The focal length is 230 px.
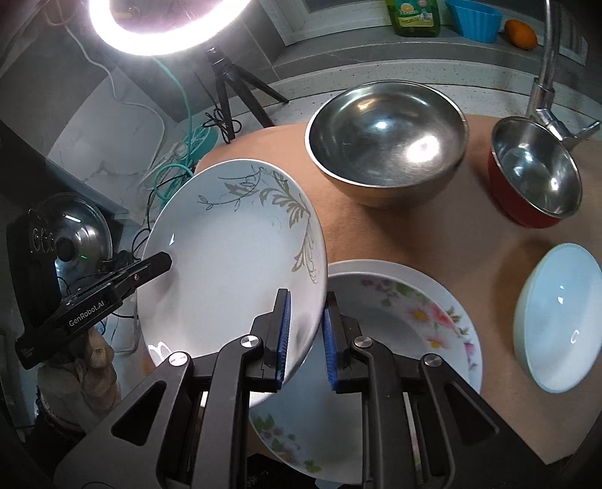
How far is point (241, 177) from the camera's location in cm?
17.1

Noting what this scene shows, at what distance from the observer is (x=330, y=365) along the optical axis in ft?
0.25

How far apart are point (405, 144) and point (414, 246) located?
0.331 feet

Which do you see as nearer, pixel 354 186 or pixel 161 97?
pixel 354 186

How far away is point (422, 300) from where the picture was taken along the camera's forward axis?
0.477 feet

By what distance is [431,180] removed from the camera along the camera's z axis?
0.445 ft

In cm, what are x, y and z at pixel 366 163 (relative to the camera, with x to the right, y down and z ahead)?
(6.1, -7.3, 20.9)

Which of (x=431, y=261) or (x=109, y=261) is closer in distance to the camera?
(x=431, y=261)

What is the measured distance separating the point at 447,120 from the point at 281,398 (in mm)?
287

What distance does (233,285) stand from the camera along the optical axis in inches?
6.59

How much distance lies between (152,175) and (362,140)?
1.424ft

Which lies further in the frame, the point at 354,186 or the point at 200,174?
the point at 200,174

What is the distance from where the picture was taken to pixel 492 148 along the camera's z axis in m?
0.13

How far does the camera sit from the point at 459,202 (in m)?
0.18

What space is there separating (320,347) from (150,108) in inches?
26.19

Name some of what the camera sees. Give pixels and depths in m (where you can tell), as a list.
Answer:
- faucet (545, 75)
- large steel bowl (387, 147): 0.209 m
- flowered plate (414, 331): 0.153 m
- red bowl (534, 176)
- ring light (169, 26)
- pale blue bowl (556, 316)

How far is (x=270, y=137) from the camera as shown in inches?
12.99

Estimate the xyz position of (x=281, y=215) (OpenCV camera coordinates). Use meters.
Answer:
(-0.014, -0.017, 0.158)
